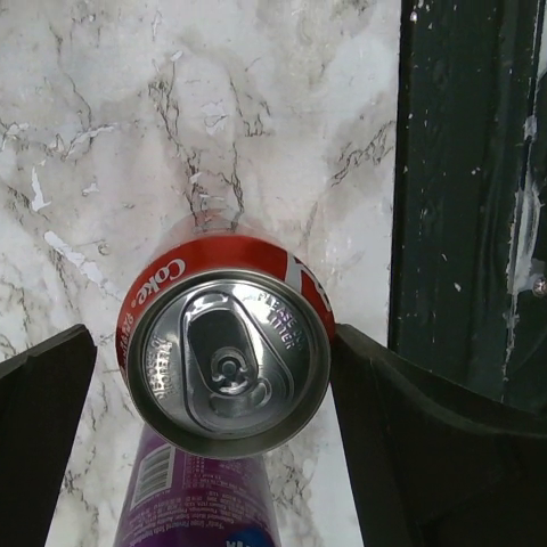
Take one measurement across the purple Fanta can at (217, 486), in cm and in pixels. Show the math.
Physical span ≈ 5.8 cm
Edge pixels: (129, 486), (268, 486)
Span in pixels = 268 − 129 = 139 px
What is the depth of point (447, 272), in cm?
23.6
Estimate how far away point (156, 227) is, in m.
0.222
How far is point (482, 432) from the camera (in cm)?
6.1
